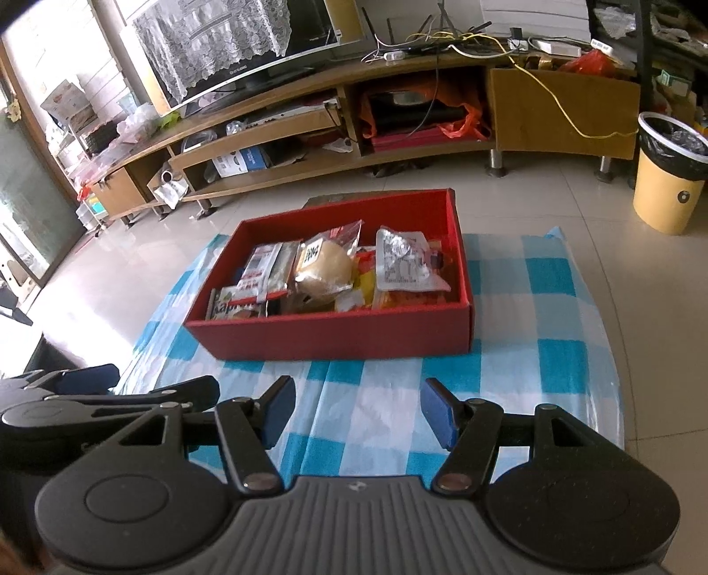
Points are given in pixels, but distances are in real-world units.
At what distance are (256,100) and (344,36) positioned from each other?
347mm

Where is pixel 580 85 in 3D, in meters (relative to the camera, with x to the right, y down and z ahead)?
(0.549, -0.546, 0.528)

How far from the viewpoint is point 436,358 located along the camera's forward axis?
0.301 m

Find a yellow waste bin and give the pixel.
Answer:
(668, 177)

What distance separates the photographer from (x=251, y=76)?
98.6 centimetres

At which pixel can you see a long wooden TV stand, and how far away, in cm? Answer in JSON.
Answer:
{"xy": [345, 111], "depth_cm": 80.2}

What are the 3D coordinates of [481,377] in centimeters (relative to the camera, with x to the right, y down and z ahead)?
(11.2, 6.2, 27.7)

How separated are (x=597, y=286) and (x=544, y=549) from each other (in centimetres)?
75.0

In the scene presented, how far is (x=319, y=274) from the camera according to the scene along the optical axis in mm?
308

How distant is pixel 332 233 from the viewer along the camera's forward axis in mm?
325

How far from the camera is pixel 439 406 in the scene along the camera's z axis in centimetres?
10.4

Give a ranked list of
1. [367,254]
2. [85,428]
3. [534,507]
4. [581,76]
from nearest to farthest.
[534,507]
[85,428]
[367,254]
[581,76]

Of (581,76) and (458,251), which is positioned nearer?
(458,251)

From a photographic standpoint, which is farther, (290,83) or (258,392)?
(290,83)

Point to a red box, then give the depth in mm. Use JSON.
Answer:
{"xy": [336, 339], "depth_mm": 296}

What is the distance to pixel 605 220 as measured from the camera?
27.16 inches

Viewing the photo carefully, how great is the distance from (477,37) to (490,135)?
32.6 cm

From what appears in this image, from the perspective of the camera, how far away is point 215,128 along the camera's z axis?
3.107 feet

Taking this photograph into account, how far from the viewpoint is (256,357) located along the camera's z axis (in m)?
0.342

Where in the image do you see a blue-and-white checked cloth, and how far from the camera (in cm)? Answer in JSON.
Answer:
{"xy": [372, 412], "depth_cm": 28.4}

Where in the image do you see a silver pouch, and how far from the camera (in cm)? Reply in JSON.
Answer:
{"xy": [405, 261], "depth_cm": 29.8}

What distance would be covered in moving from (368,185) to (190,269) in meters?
0.692
